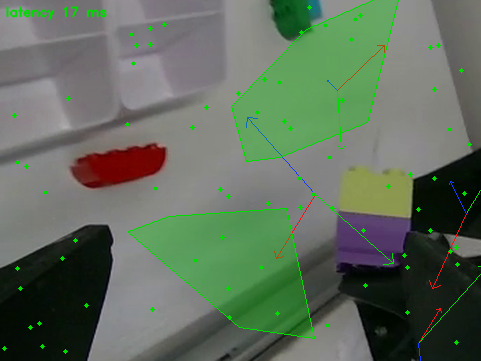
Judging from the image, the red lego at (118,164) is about 6.6 cm long.
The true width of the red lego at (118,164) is 2.5 cm.
